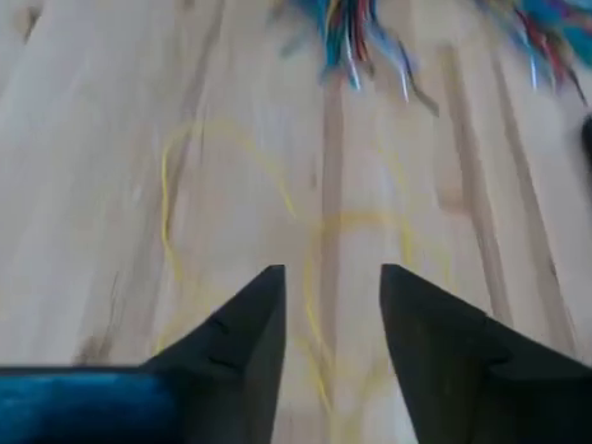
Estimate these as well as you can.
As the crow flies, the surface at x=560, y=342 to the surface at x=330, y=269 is six inches.
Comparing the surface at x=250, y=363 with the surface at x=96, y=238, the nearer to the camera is the surface at x=250, y=363.
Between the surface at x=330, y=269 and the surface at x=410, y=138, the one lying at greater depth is the surface at x=410, y=138.
